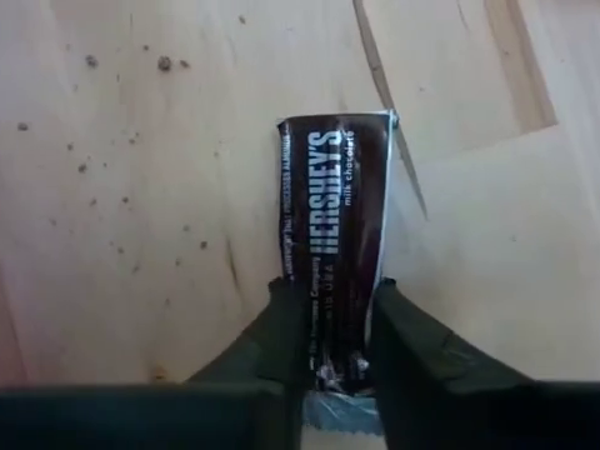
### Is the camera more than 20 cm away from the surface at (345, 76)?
no

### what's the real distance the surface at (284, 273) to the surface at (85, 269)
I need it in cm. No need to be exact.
5

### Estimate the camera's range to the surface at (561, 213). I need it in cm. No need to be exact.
10

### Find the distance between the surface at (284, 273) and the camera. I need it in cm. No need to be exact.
9

